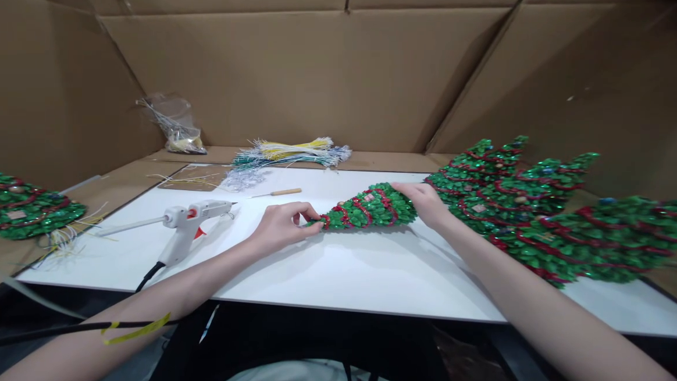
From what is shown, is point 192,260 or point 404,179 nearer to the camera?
point 192,260

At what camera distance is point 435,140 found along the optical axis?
682mm

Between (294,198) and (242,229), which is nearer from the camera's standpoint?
(242,229)

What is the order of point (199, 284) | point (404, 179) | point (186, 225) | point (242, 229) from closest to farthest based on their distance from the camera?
point (199, 284) < point (186, 225) < point (242, 229) < point (404, 179)

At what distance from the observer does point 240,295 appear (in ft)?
0.71

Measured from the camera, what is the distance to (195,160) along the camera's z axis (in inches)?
19.41

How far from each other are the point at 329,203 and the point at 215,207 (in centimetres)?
22.4

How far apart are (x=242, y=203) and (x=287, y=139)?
0.73 metres

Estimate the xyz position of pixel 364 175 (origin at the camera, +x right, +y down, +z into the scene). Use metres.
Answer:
(0.068, -0.055, 0.532)

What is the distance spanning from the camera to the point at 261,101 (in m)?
0.92

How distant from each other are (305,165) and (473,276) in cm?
44.3

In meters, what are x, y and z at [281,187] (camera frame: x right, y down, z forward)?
(-0.141, -0.009, 0.429)

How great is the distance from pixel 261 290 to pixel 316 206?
0.691 feet

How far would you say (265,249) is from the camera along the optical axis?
0.750ft

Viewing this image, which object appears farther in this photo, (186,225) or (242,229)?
(242,229)

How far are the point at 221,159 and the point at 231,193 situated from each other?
0.24m

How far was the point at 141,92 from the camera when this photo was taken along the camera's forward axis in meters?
0.43

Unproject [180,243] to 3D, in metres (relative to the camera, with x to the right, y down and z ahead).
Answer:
(-0.220, 0.100, 0.219)

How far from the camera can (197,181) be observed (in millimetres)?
391

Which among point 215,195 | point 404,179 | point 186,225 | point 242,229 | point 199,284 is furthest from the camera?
point 404,179

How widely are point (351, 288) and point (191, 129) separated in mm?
721

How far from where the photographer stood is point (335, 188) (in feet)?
1.50

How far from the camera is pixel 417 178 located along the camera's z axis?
0.56 m
